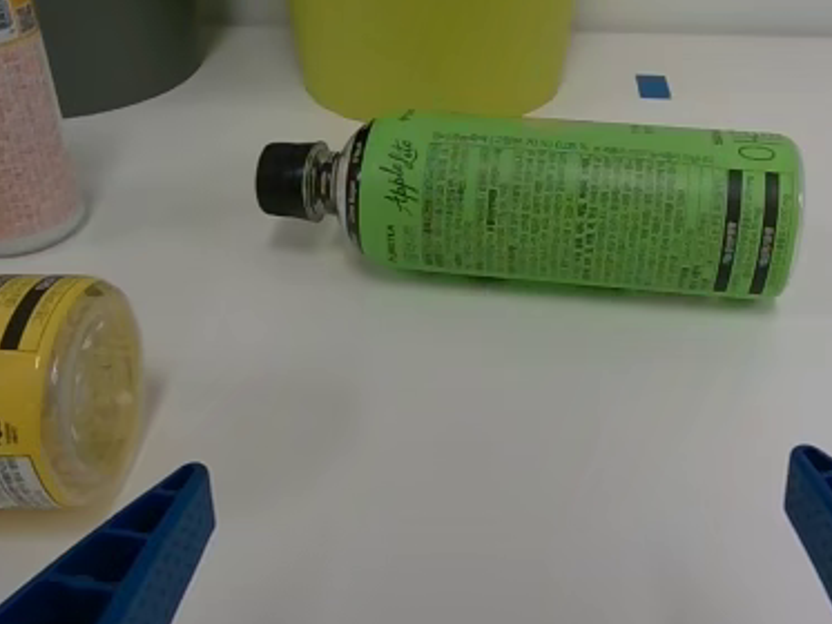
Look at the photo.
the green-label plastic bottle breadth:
2.4 inches.
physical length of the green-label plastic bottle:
8.0 inches.
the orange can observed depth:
13.7 inches.
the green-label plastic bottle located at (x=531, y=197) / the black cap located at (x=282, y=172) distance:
4.0 inches.
